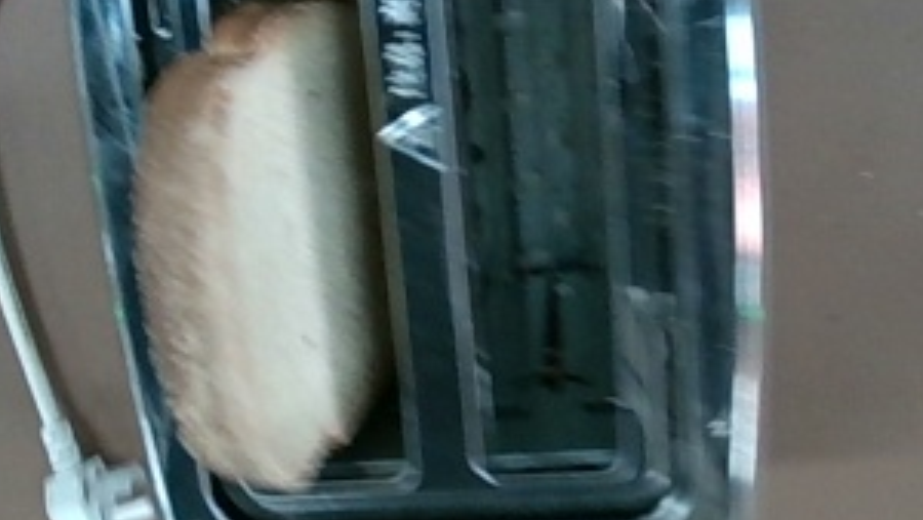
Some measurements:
From the image, estimate how long the slice really is. Report lengths in millimeters.

Roughly 104 mm.

How far does the camera sit from the slice in millimeters?

Roughly 244 mm.

